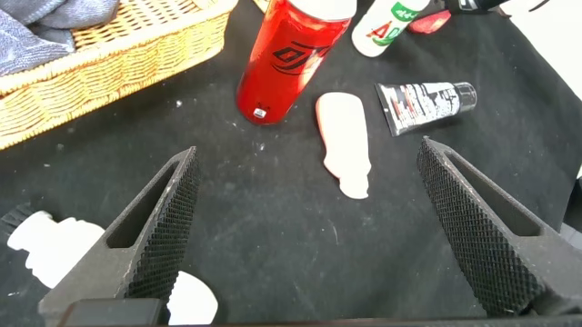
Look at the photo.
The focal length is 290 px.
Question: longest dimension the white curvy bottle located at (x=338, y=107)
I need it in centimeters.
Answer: 12 centimetres.

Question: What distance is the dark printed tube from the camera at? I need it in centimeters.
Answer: 38 centimetres.

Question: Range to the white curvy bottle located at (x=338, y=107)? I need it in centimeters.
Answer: 32 centimetres.

